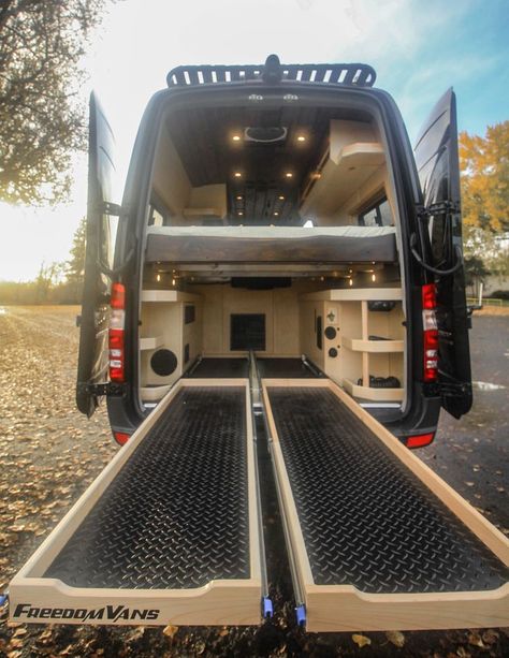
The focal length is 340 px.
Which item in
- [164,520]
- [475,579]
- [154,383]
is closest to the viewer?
[475,579]

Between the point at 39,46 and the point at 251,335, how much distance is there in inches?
396

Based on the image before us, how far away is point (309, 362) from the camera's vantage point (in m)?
3.95

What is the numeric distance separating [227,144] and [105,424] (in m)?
3.80

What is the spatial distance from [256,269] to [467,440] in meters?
3.18

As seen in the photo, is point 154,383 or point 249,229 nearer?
point 249,229

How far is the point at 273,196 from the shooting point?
585 cm

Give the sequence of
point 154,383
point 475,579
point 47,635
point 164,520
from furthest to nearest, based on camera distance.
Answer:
point 154,383
point 47,635
point 164,520
point 475,579

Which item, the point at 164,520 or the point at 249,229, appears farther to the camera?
the point at 249,229

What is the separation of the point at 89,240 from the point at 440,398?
7.37 ft

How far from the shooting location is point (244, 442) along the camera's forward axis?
1.96 meters

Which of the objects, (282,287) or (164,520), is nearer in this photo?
(164,520)

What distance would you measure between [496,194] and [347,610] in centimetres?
2518

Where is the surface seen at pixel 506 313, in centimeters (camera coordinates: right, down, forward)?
(1499, -89, 2041)

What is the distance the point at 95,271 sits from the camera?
1965mm

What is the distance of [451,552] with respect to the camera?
45.9 inches

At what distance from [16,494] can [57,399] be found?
309 cm

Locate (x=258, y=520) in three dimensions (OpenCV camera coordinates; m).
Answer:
(0.01, 0.71, 1.27)

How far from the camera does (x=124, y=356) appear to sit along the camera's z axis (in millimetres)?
2049

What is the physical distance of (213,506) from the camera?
1.42 metres

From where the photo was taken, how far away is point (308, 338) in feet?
13.2

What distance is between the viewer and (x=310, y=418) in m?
2.28

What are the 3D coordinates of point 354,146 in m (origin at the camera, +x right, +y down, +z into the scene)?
(0.92, -1.67, 3.14)
